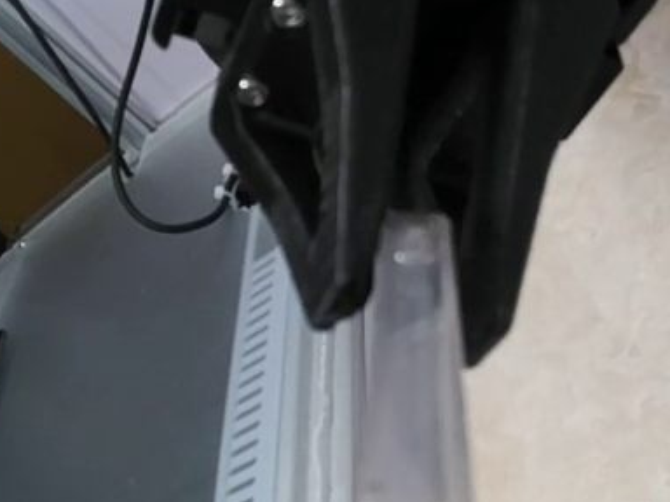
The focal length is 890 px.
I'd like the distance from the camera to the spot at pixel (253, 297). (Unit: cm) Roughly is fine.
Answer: 50 centimeters
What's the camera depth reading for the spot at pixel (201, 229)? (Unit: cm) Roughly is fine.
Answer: 61 centimeters
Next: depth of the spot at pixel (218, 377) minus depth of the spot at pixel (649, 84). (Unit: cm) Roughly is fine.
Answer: 8 centimeters
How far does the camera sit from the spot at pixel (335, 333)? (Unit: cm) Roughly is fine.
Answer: 43 centimeters
